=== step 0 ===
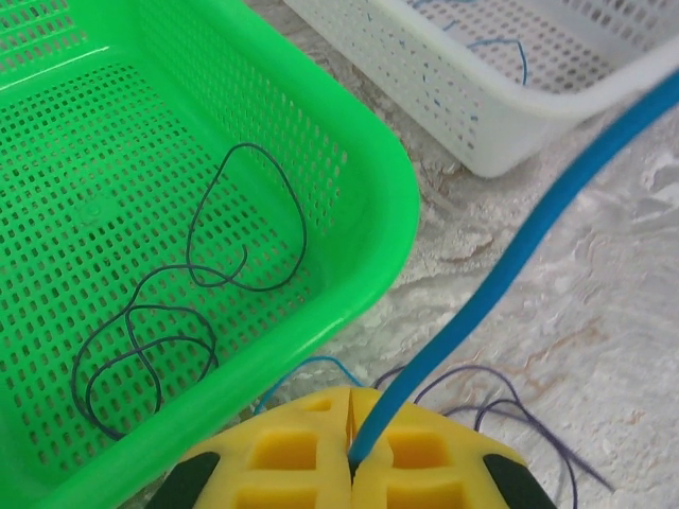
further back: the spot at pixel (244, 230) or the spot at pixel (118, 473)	spot at pixel (244, 230)
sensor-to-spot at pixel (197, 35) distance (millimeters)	257
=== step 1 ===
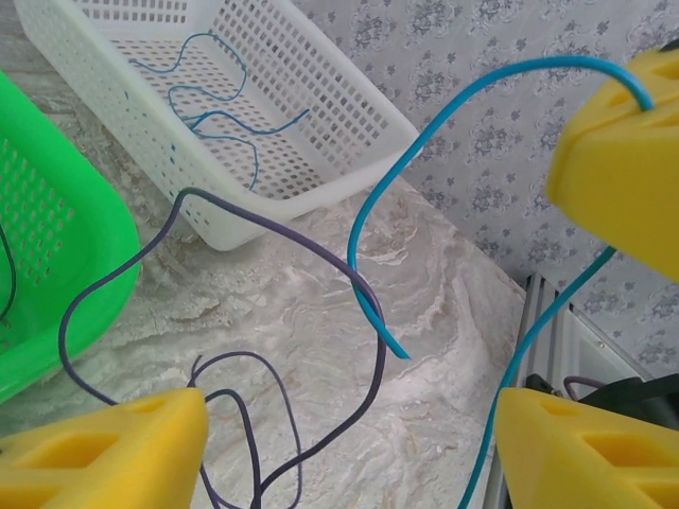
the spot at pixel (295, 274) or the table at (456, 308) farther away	table at (456, 308)
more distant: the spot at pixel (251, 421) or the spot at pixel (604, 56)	spot at pixel (604, 56)
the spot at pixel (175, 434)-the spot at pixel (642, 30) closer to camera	spot at pixel (175, 434)
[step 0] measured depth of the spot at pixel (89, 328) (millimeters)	238
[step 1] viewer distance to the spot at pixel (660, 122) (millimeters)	66
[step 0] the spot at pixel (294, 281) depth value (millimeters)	252
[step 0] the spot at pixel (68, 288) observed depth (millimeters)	250
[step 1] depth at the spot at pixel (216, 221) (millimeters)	302
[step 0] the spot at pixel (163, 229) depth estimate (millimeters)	269
